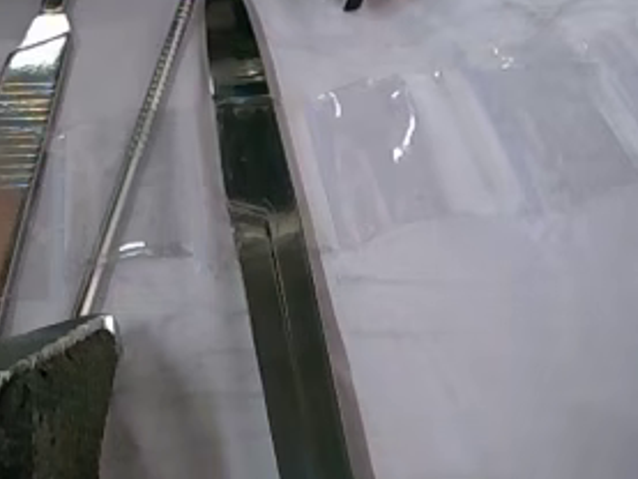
Pixel (422, 242) has a depth from the camera of 11.5 cm.
In this image, the depth of pixel (445, 134) is roughly 12.8 cm.
The offset in depth of pixel (302, 81) relative to pixel (5, 394) is 6.5 cm.
The Euclidean distance from pixel (422, 242) to pixel (445, 134) measures 2.0 cm.
The camera is separated from pixel (309, 203) by 12.0 cm.
The distance between the lens and pixel (371, 307) is 10.8 cm.
Measured from the camera, pixel (8, 84) is 13.8 cm away.
